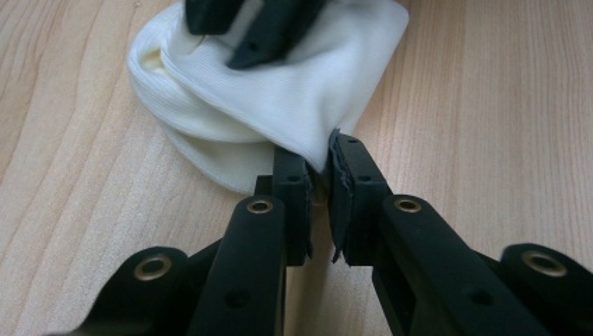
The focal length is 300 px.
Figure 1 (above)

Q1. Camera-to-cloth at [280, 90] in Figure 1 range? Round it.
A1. The camera is 0.08 meters from the cloth at [280, 90] in Figure 1.

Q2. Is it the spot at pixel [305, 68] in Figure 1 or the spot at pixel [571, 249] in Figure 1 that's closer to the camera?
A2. Looks like the spot at pixel [305, 68] in Figure 1.

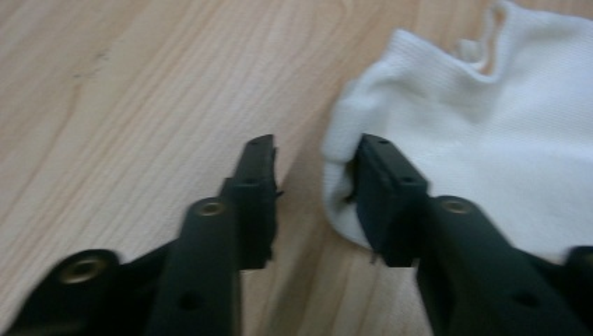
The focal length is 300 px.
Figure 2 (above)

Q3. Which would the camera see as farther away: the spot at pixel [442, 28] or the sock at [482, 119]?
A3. the spot at pixel [442, 28]

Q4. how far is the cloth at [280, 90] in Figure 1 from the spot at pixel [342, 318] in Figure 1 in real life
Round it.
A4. I get 0.07 meters.

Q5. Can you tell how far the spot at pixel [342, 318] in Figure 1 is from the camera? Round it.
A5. Its depth is about 0.10 meters.

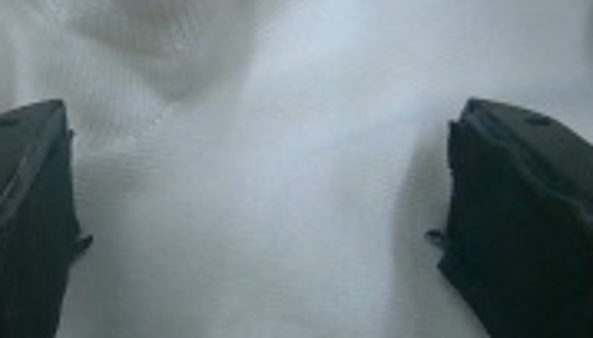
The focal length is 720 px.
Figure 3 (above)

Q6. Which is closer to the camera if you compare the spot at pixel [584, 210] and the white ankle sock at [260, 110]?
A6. The spot at pixel [584, 210], by the look of it.

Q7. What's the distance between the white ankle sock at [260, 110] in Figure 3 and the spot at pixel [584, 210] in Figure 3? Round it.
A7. Approximately 0.05 meters.

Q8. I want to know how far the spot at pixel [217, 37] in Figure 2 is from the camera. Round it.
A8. 0.14 meters, roughly.

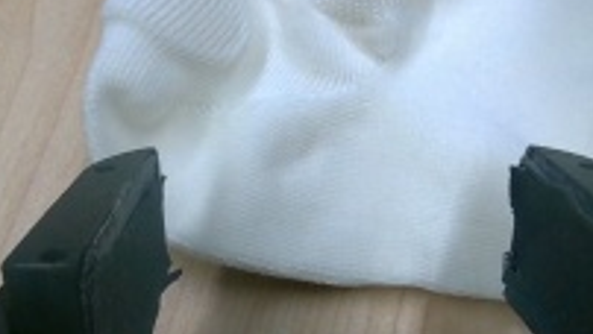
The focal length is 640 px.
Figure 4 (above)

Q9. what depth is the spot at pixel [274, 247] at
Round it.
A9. Close to 0.11 meters.

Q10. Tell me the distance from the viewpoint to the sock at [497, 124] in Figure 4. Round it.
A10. It's about 0.11 meters away.

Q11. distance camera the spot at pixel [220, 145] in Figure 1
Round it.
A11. The spot at pixel [220, 145] in Figure 1 sits about 0.10 meters away.

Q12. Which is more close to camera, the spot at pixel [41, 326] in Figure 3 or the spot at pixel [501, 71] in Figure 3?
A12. The spot at pixel [41, 326] in Figure 3 is closer to the camera.

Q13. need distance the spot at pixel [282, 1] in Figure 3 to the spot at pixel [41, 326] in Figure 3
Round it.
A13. Estimated: 0.06 meters.

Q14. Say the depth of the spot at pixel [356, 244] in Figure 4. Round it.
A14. Approximately 0.11 meters.

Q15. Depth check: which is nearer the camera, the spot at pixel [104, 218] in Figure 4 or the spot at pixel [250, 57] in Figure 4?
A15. It's the spot at pixel [104, 218] in Figure 4.

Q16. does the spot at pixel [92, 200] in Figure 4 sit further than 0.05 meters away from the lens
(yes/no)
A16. Yes.

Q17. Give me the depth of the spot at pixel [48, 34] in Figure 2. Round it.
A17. Roughly 0.14 meters.

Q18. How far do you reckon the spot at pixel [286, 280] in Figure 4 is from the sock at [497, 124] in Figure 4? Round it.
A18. Estimated: 0.05 meters.

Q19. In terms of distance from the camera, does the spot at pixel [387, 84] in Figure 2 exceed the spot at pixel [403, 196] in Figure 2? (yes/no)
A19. Yes.

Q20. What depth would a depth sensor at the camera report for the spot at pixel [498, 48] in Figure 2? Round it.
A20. It's roughly 0.11 meters from the lens.

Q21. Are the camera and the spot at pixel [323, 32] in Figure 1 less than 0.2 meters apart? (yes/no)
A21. Yes.

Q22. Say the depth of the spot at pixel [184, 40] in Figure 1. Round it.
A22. 0.09 meters or so.

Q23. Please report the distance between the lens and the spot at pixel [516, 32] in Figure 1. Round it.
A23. It's about 0.15 meters away.

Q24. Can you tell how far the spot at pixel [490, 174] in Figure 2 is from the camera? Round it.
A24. Maybe 0.10 meters.

